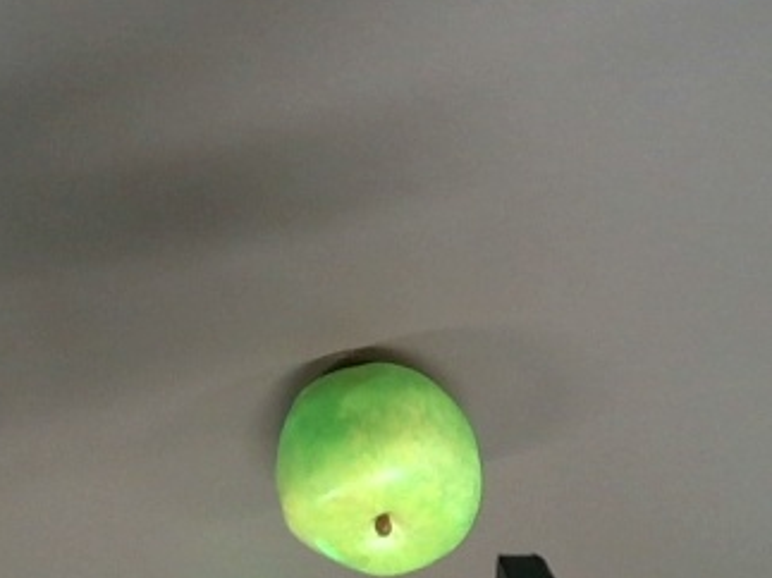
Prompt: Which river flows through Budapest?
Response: The Danube

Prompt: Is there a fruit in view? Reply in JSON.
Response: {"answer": "yes"}

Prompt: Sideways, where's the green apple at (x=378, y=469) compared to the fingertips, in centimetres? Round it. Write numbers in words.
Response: Right five centimetres

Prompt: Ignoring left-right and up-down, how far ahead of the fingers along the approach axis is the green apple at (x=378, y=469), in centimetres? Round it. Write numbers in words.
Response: Eighteen centimetres

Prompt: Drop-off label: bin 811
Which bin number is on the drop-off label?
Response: The drop-off label says bin 811.

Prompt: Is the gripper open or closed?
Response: I can't tell, because too little of the gripper is in view.

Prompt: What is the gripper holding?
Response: The gripper doesn't appear to be holding anything.

